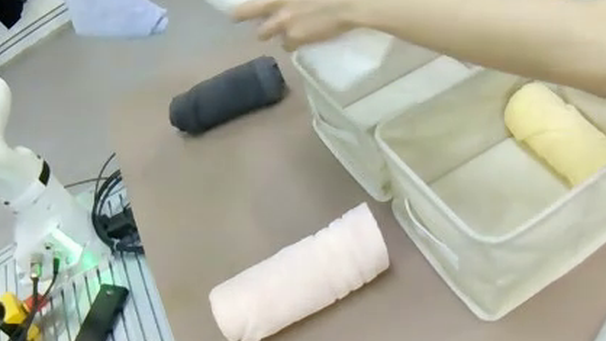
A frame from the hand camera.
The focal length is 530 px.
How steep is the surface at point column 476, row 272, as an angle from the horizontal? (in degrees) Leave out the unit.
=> 89
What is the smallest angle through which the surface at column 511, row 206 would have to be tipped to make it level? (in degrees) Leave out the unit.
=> 1
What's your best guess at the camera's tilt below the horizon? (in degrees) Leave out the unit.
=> 44
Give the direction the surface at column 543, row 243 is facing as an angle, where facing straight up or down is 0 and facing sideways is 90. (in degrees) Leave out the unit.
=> 88
